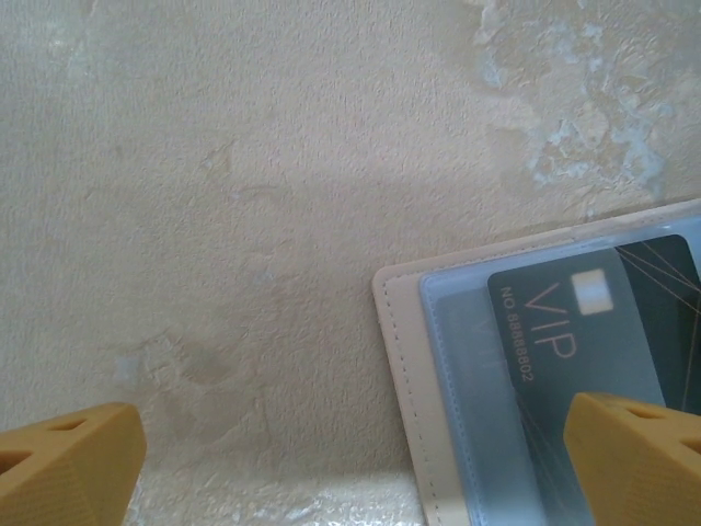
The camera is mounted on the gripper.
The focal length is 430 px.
what is distance between the card holder at (400, 362) and the spot at pixel (490, 410)
Use centimeters. -> 2.8
Does the gap between the lens and the card holder at (400, 362) exceed 22 centimetres? (Y/N) -> N
At what distance from the camera does the spot at pixel (345, 352) appear? Use centimeters. -> 11.8
The spot at pixel (432, 76) is how far from the camera? Use centimeters. -> 12.5
Please compute the straight-line distance between the spot at pixel (207, 476) and the spot at pixel (301, 377). Use centimeters. -> 3.6
For this image, determine the depth of the spot at pixel (515, 438). Use centimeters. -> 11.6
Tell me how far into the scene the spot at pixel (490, 410) sits, measured from the camera. Use centimeters. -> 11.7
For this image, determine the depth of the spot at pixel (301, 377). Use centimeters. -> 11.7
